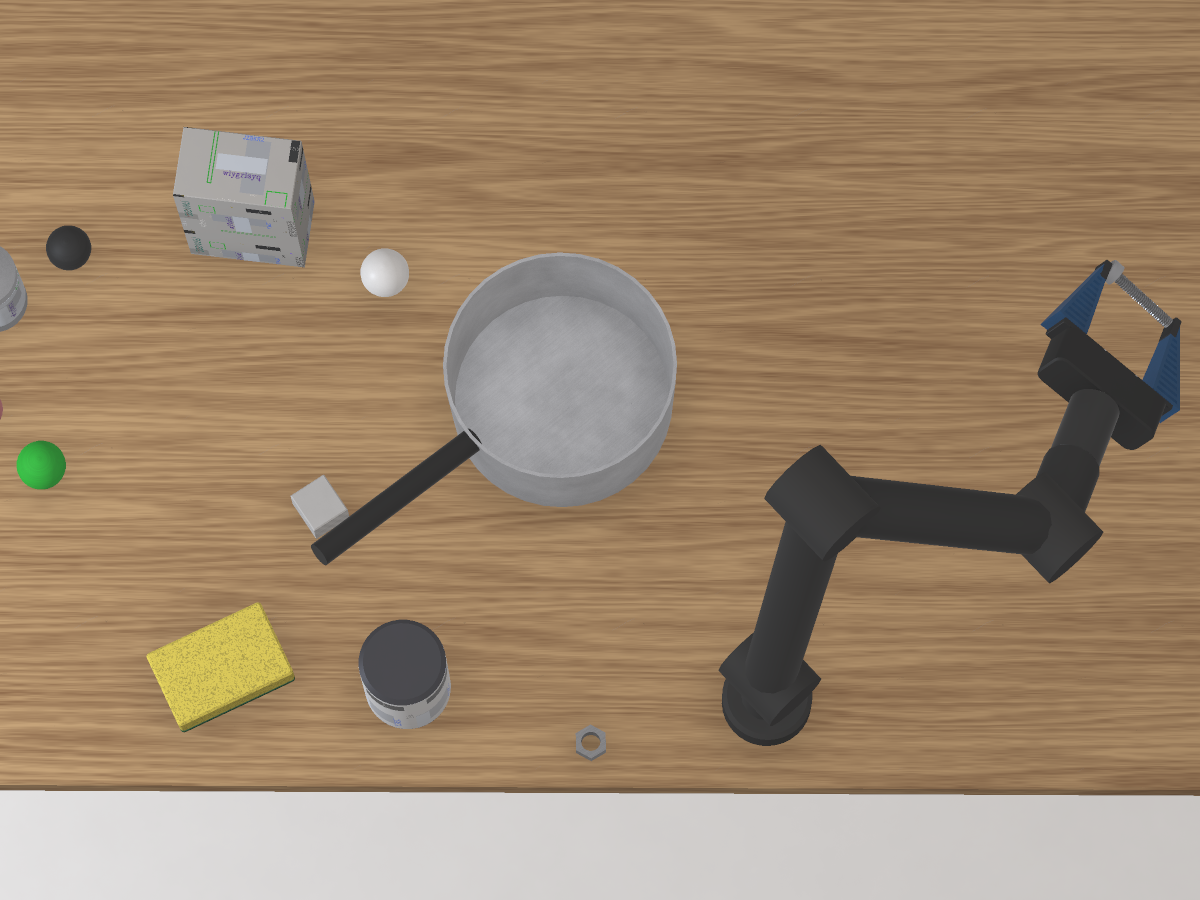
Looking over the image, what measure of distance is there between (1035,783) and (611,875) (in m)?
0.729

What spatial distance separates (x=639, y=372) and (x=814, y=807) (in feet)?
2.328

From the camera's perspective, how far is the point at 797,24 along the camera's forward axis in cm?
435.6

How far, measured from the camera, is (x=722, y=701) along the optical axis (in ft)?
13.698

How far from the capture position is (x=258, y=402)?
427.2 centimetres

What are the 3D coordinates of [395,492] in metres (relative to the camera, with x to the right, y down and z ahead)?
(-0.173, 0.036, 4.117)

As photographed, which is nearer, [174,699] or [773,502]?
[773,502]

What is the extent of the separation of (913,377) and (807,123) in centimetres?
25.2

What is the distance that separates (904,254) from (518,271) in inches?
13.94

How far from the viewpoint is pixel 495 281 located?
419.3 cm

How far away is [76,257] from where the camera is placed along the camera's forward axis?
427.3 centimetres

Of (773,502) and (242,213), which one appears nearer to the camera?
(773,502)

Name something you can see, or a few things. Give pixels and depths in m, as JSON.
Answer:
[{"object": "block", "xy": [319, 506], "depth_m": 4.216}, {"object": "ball", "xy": [384, 272], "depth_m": 4.257}]

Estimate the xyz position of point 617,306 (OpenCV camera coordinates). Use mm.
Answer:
(15, -126, 4275)

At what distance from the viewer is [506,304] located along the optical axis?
14.010ft

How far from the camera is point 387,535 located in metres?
4.241

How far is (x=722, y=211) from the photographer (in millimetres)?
4313

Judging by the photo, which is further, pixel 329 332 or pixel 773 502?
pixel 329 332
